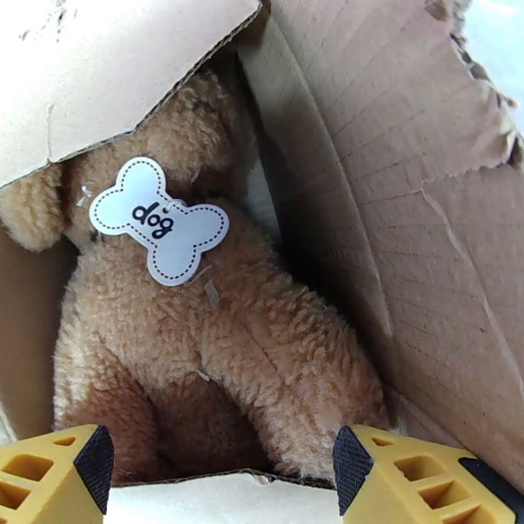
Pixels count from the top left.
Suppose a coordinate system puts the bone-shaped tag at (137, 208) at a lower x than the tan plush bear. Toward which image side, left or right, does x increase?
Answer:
right
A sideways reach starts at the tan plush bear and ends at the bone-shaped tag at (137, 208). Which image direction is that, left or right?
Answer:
left
